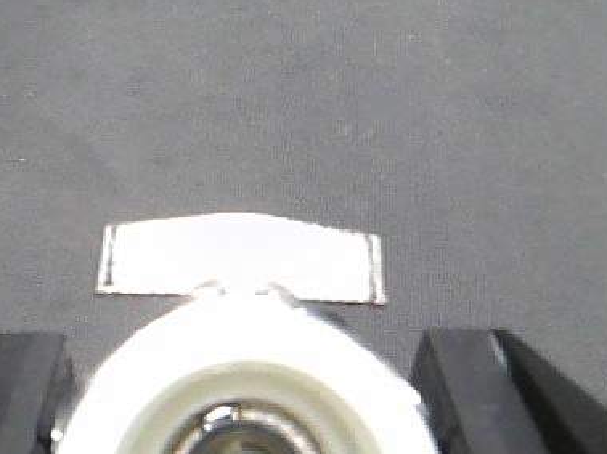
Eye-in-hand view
Less than 9in between the lens and the surface at (559,385)? (Y/N)
Y
Let me know the depth of the surface at (416,13). Answer in a sentence.
The depth is 27.7in.
Compared with the surface at (344,222), is the surface at (233,283) closer to the camera? (Y/N)
Y
need distance the surface at (148,372) to the surface at (344,222)
Tell me briefly.
~17.8in
From this vantage point, how far off is the surface at (209,255)? Tell me briefly.
Close to 8.5in.
